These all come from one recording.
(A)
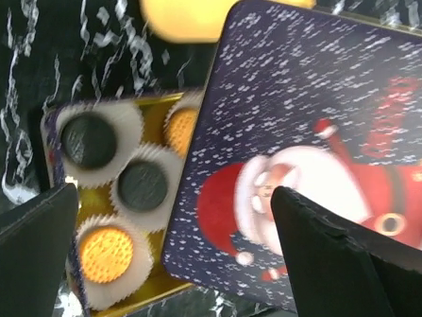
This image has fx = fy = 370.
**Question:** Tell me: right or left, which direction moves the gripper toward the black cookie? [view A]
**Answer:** left

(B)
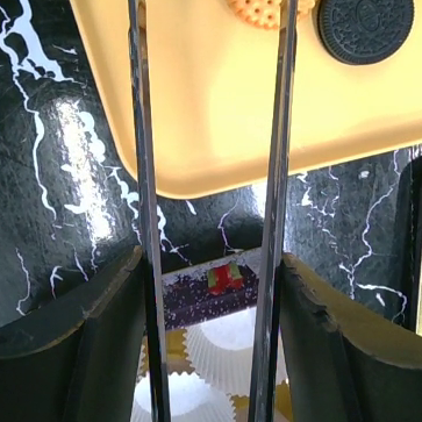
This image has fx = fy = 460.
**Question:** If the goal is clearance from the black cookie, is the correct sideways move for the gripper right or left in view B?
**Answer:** left

